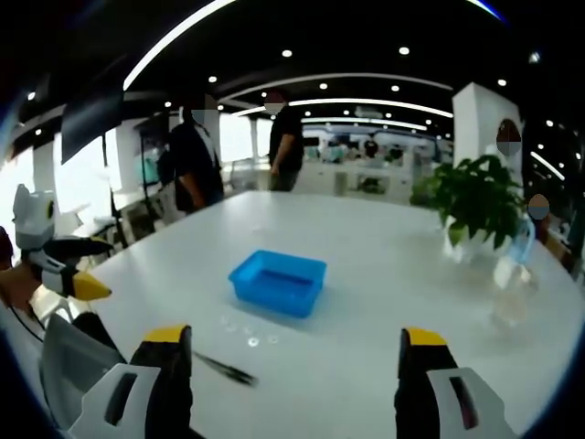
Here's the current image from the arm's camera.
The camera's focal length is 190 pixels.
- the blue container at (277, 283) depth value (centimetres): 41.7
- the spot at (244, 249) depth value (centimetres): 56.7
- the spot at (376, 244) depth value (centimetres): 57.2
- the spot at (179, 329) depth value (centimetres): 9.1
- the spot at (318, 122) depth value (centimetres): 475.8
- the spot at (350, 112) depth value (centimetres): 437.0
